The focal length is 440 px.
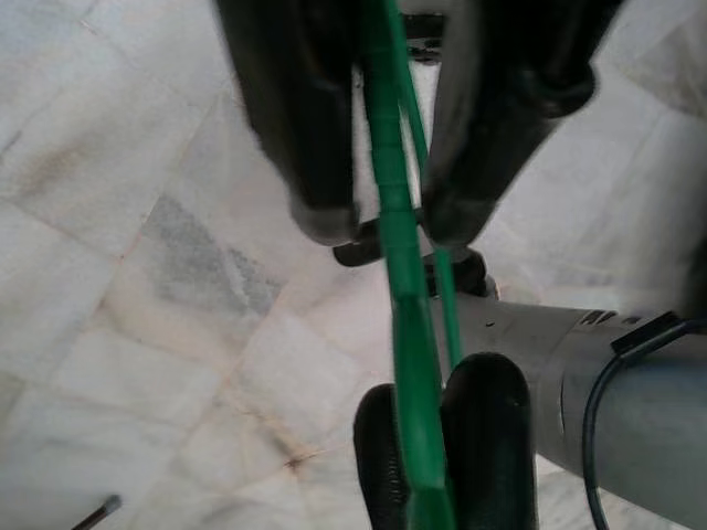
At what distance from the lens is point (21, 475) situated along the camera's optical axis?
32.39 inches

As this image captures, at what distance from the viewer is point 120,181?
671mm

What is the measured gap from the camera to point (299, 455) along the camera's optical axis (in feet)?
2.957

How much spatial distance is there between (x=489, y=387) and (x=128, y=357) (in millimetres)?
810

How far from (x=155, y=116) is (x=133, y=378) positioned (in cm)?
45.3

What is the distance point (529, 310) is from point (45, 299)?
74.9 centimetres

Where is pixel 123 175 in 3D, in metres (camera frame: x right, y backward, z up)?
(-0.352, -0.669, 0.153)

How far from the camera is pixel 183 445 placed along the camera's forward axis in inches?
33.35

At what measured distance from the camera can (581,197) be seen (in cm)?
83.4

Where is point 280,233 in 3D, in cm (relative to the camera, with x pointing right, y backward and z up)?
(-12.2, -73.8, 6.9)

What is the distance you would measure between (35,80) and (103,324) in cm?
38.1

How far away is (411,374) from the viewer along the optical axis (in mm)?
76

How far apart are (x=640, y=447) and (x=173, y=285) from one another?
693 mm

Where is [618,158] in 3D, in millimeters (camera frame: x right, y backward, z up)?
(504, -826, 221)

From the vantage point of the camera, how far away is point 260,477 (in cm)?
90.3

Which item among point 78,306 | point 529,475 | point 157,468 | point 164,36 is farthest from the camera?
point 157,468

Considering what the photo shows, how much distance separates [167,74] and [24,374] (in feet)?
1.841

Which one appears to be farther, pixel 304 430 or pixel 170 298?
pixel 304 430

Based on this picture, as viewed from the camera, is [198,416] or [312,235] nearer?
[312,235]

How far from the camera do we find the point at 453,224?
0.093 meters

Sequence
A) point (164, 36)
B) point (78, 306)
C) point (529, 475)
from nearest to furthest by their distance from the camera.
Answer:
point (529, 475)
point (164, 36)
point (78, 306)

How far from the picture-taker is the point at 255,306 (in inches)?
30.44

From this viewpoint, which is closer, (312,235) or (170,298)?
(312,235)
